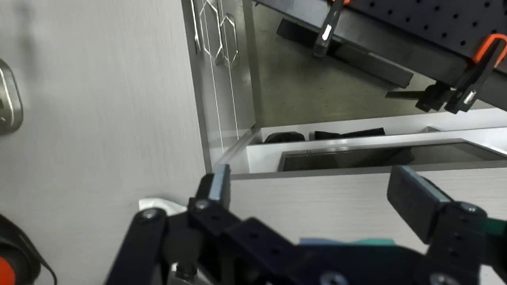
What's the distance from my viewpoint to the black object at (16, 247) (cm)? 71.6 cm.
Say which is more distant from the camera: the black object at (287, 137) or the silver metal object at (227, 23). The farther one is the black object.
